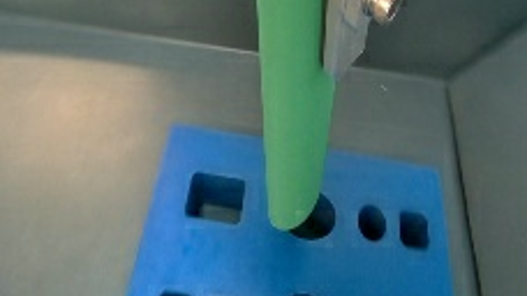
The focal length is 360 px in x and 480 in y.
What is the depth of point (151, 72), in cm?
38.9
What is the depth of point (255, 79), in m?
0.395
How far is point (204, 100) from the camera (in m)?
0.379
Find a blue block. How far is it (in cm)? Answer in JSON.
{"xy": [195, 264], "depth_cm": 25.8}
